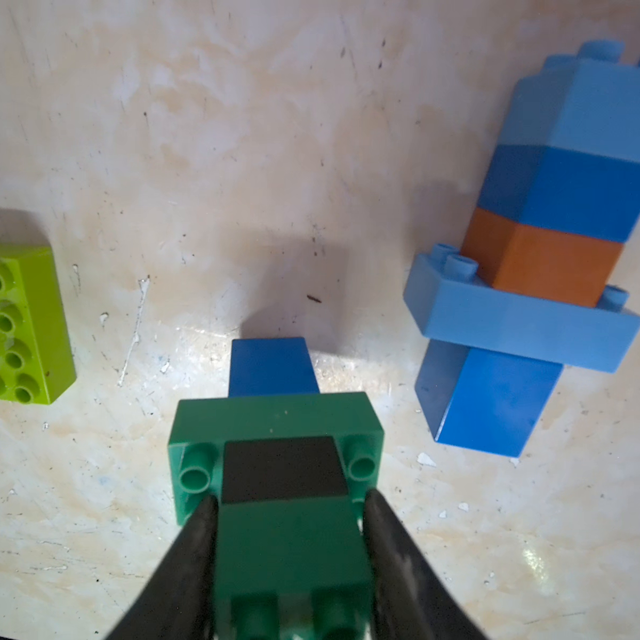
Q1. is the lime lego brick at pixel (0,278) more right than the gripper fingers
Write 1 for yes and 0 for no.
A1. 0

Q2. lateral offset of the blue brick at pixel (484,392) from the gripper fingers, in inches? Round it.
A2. right: 3 in

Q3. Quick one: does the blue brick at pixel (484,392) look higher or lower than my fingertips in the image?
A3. higher

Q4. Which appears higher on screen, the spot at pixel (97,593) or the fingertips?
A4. the fingertips

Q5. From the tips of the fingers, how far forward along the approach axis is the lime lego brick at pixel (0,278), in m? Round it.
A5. 0.06 m

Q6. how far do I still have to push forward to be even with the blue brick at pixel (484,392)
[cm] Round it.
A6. 4 cm

